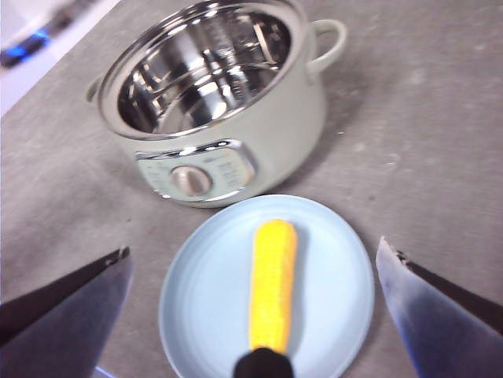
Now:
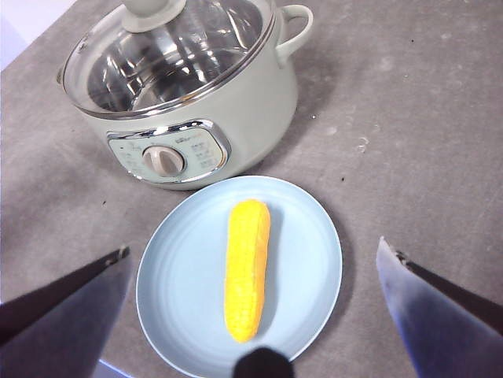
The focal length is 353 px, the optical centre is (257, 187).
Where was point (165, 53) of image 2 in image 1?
[192, 68]
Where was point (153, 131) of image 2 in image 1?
[181, 152]
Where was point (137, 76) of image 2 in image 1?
[163, 92]
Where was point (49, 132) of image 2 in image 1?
[76, 148]
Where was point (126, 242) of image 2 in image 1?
[150, 261]
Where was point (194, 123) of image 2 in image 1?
[222, 143]
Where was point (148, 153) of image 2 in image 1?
[176, 172]
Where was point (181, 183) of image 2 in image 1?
[207, 202]
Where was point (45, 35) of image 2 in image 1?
[74, 51]
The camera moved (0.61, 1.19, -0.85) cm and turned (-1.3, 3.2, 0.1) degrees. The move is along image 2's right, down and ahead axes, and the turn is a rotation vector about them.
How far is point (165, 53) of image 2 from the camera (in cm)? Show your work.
Same point in image 1: (192, 68)
Lens distortion: small
Without the rotation = (192, 68) rotated by (1.3, -3.2, -0.1) degrees = (171, 58)
Shift in x = 171 - 165 = 6 px, too small to triangulate
Depth by eye ≈ 48.1 cm
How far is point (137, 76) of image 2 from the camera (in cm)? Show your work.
Same point in image 1: (163, 92)
Lens distortion: small
Without the rotation = (163, 92) rotated by (1.3, -3.2, -0.1) degrees = (141, 82)
Shift in y = 82 - 76 = 6 px, too small to triangulate
Depth by eye ≈ 46.8 cm
